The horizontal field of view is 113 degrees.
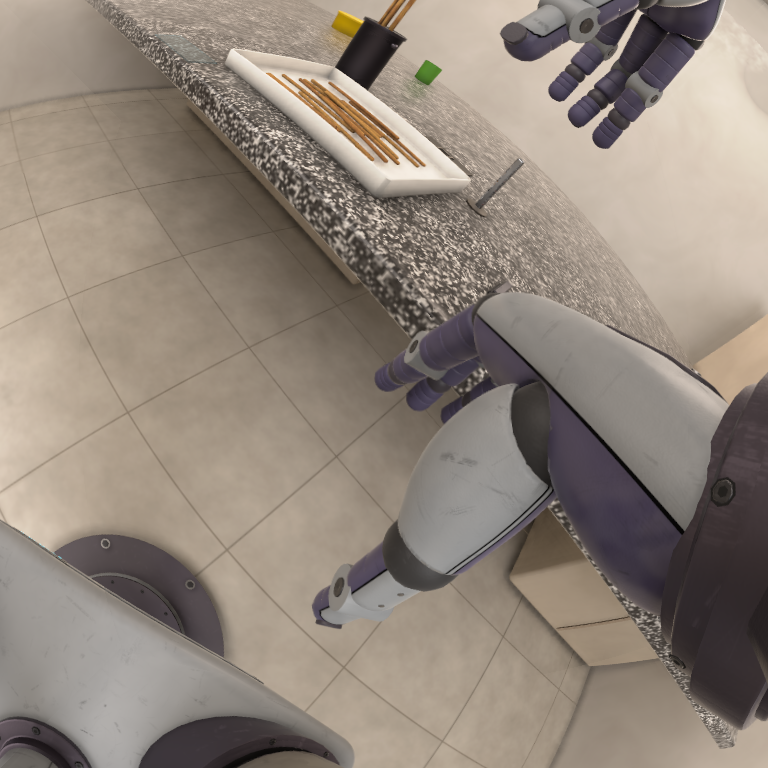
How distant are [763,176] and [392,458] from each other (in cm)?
229.8

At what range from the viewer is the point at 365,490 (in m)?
1.316

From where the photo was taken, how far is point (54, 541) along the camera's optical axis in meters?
0.695

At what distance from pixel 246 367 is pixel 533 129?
188.3cm

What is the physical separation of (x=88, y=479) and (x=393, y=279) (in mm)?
997

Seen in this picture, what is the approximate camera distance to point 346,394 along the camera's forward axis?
148.1cm

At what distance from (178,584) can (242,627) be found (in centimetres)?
21.7

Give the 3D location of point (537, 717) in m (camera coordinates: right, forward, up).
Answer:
(0.657, 1.138, -1.427)

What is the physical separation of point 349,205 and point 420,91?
111.7 centimetres

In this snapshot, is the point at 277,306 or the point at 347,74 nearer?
the point at 347,74

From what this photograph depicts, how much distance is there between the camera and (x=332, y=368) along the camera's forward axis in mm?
1507

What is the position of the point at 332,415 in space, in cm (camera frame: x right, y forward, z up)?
(-18.7, 139.8, -11.4)

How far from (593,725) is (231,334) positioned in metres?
2.284

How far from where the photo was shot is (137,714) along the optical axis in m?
0.165

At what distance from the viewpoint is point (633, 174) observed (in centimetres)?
150.2

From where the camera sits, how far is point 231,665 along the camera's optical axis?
24.0 cm

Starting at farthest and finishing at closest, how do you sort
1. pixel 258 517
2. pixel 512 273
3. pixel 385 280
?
pixel 258 517 > pixel 512 273 > pixel 385 280

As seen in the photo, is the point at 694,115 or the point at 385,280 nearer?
the point at 385,280

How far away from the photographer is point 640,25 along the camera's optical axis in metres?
0.120

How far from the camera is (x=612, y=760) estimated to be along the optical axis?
0.840 meters

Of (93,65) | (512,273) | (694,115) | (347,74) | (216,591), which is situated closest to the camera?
(512,273)

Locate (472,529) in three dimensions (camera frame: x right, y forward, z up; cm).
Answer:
(2.0, 8.4, -3.4)

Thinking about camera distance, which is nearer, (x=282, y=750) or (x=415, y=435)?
(x=282, y=750)
